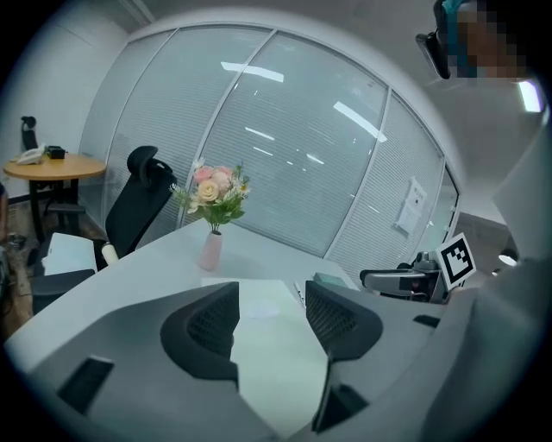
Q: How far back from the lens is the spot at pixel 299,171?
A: 32.4 in.
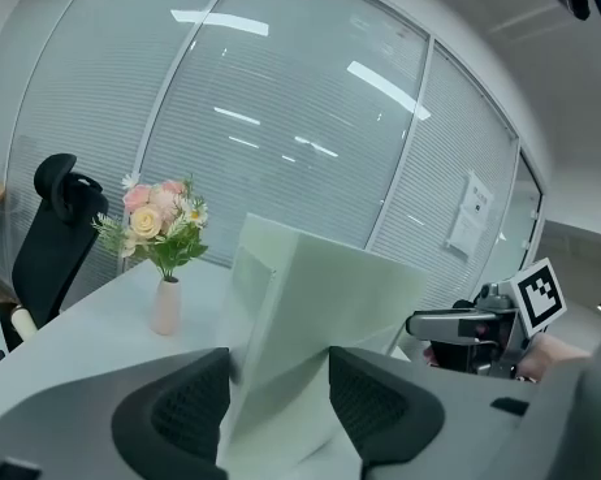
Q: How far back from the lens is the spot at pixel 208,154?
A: 29.2 in.
